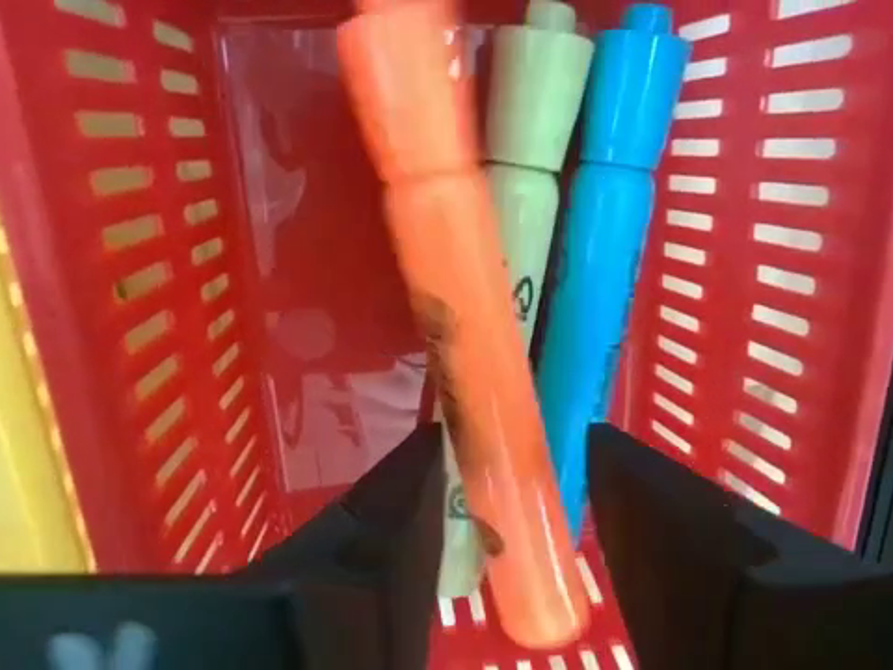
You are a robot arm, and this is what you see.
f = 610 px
Operator: To center the gripper on the orange plastic highlighter marker, go left or right?
Robot: left
Operator: Say the depth of the orange plastic highlighter marker. [centimeters] Just the number.
Robot: 8.0
